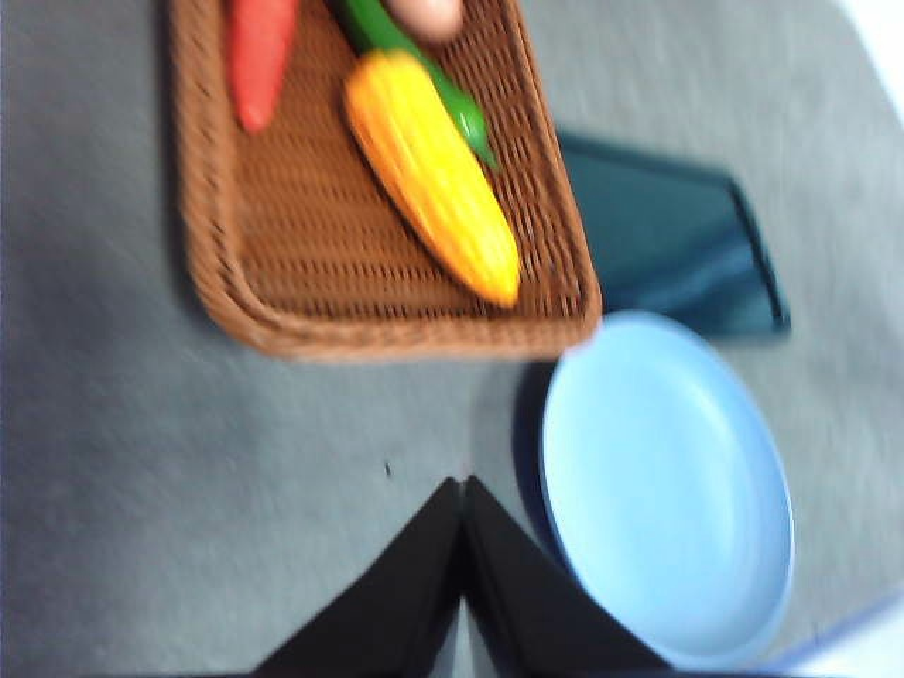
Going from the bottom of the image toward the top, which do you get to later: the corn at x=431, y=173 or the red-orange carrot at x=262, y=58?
the red-orange carrot
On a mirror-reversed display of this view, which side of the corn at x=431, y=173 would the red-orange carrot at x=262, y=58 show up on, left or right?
right
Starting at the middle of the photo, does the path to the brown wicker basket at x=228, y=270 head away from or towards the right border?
away from
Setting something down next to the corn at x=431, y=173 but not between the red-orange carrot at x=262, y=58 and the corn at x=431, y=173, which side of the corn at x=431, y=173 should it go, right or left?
right
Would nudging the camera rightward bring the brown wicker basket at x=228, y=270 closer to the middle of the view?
no
